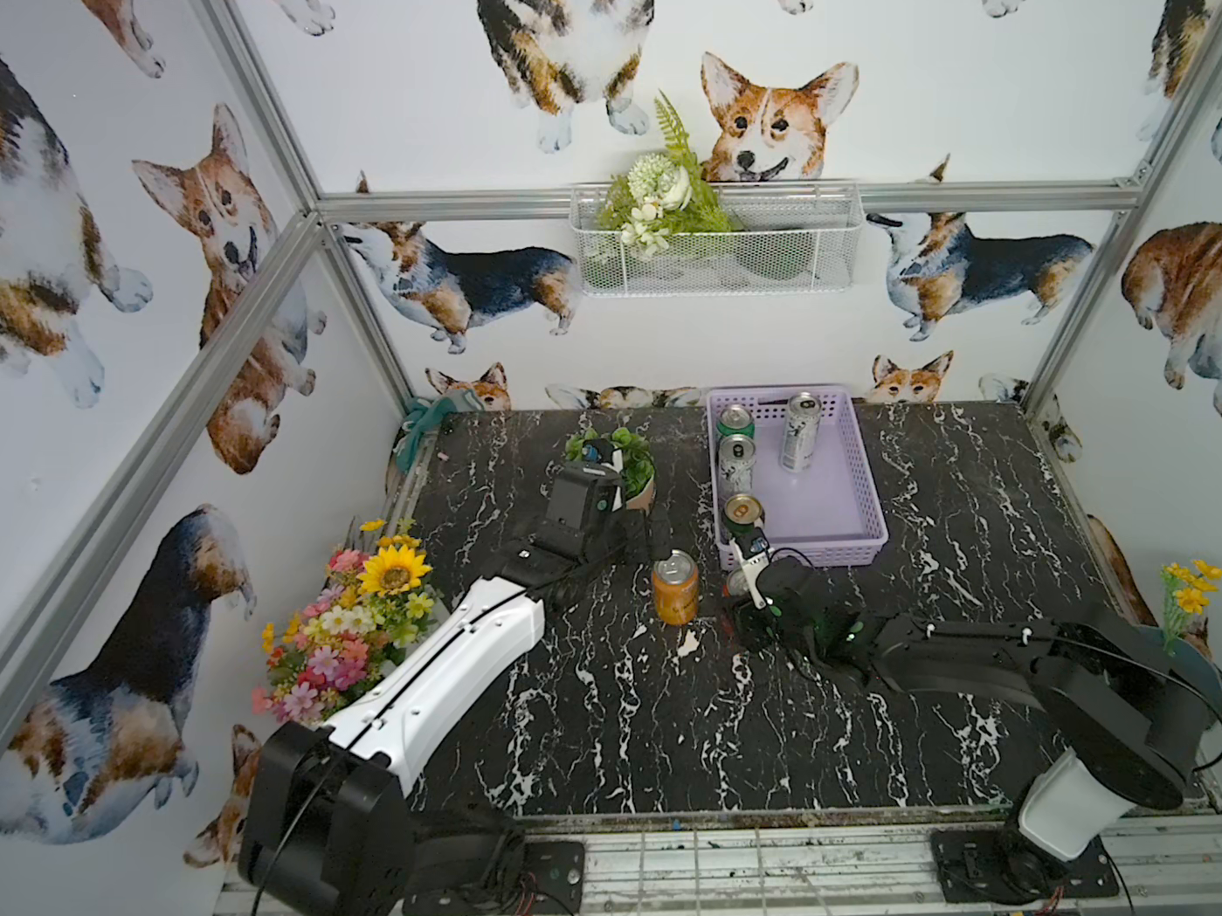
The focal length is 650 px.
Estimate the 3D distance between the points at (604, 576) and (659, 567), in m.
0.153
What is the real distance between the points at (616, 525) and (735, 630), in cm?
21.3
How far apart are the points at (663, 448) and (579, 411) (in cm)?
19.2
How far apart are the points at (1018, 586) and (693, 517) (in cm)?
51.5
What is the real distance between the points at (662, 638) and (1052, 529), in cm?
65.9
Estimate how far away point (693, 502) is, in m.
1.106
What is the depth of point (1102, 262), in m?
1.028
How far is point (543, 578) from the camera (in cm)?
57.8
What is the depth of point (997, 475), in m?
1.142
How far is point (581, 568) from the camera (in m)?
0.629
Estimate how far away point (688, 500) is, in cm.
111.0
